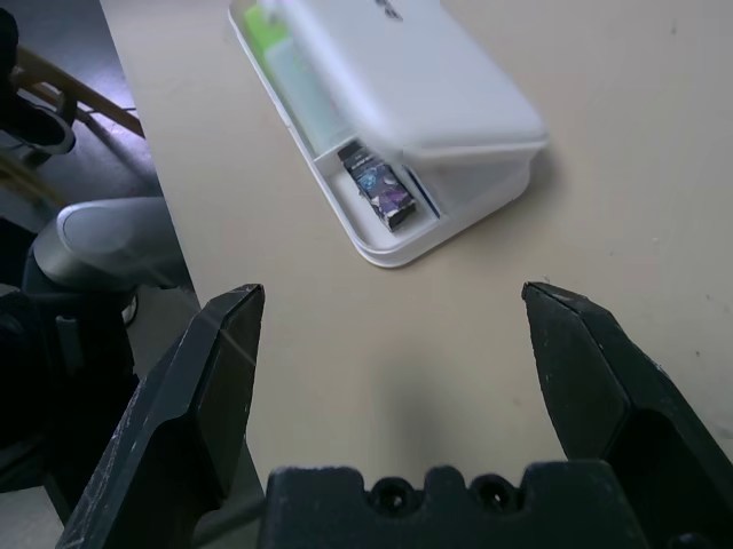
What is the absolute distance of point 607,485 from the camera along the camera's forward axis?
0.201 ft

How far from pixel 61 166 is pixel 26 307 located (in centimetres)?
125.1

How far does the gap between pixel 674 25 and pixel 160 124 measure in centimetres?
27.0

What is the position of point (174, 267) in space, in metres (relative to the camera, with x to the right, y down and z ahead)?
(-0.183, -0.007, 0.446)

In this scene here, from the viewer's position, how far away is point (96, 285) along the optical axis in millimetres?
399

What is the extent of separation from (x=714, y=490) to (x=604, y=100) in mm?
181

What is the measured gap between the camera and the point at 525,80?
210mm

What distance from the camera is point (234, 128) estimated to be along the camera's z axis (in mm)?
253

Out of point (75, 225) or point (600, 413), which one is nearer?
point (600, 413)

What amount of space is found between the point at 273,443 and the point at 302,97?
17.5cm

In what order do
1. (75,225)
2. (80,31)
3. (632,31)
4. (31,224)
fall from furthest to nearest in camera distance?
(80,31)
(31,224)
(75,225)
(632,31)

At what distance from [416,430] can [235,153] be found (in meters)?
0.172

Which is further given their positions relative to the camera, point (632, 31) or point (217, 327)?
point (632, 31)

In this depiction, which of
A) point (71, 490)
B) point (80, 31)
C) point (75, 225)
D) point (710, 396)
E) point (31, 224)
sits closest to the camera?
point (710, 396)

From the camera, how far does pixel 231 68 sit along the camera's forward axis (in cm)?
26.9

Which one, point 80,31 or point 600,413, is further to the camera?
point 80,31

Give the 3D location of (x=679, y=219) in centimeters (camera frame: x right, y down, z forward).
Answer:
(12.4, -2.2, 17.3)

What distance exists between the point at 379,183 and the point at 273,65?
0.372 feet

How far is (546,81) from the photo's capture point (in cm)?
20.7

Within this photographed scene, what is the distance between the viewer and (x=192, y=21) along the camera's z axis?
0.959 feet

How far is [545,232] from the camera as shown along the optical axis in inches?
7.34

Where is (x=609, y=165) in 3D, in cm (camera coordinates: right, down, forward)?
(10.5, -4.6, 18.8)

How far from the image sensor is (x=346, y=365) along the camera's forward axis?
191 millimetres
